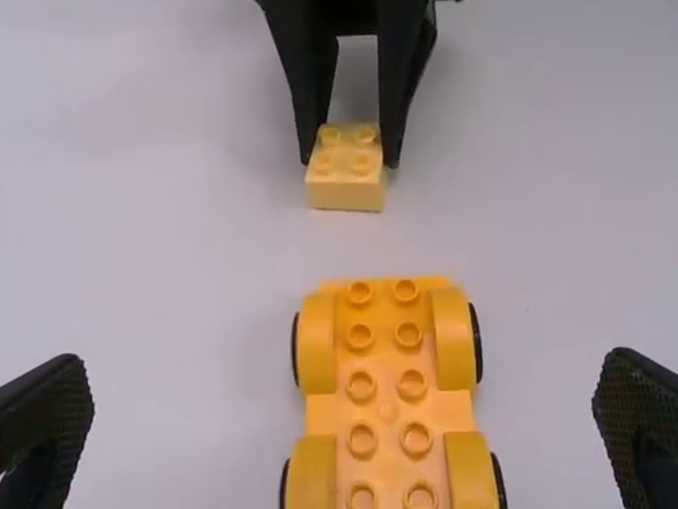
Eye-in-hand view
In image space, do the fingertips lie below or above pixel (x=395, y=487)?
above
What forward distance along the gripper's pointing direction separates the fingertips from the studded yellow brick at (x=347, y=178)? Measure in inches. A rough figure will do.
5in
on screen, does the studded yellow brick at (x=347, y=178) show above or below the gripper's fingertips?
above
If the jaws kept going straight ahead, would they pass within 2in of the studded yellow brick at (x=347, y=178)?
yes
